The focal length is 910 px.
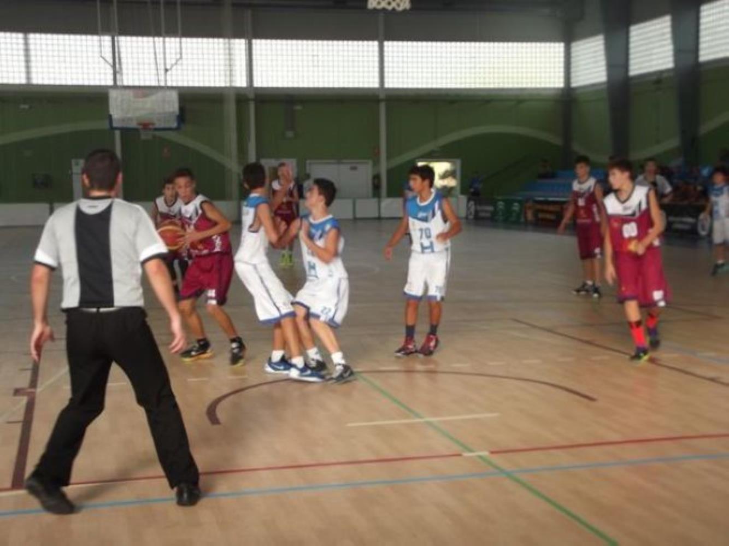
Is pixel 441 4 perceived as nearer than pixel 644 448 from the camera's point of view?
No

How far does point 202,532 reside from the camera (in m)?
4.18

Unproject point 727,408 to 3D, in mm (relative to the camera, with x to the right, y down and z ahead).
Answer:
(2550, 952, 6406)

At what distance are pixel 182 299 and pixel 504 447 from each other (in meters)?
3.70

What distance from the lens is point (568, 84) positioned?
3438cm

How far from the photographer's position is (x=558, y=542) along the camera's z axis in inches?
159

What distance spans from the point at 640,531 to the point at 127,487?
259 cm

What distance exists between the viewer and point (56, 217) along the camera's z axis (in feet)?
14.3

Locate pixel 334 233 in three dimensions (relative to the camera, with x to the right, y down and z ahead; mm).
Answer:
(-234, -304, 7051)

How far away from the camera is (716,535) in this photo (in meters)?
4.10

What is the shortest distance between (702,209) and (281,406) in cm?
1810

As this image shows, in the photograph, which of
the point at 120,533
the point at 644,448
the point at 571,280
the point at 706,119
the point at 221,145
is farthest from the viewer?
the point at 221,145

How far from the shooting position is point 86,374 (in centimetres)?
437

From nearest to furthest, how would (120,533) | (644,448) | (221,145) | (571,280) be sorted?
(120,533), (644,448), (571,280), (221,145)

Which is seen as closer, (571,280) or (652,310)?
(652,310)

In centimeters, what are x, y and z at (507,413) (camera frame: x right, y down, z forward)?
(99, 98, 634)

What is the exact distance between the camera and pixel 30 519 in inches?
171

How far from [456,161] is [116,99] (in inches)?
548

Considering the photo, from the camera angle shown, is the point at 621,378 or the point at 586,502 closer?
the point at 586,502

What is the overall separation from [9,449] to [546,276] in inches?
425

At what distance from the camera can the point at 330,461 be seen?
5.25 meters

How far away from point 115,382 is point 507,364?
132 inches

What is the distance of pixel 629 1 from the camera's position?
29.5 metres
